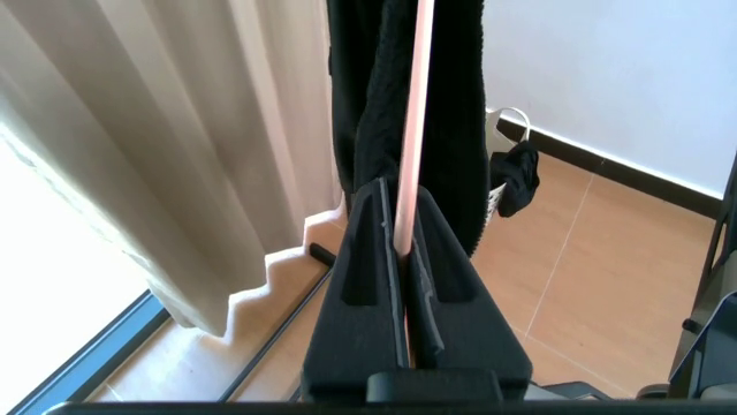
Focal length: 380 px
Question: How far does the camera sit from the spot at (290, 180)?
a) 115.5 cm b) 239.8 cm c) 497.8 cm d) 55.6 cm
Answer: a

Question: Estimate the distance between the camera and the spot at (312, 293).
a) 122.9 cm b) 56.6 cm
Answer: a

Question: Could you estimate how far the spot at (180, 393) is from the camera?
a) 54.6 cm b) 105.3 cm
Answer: b

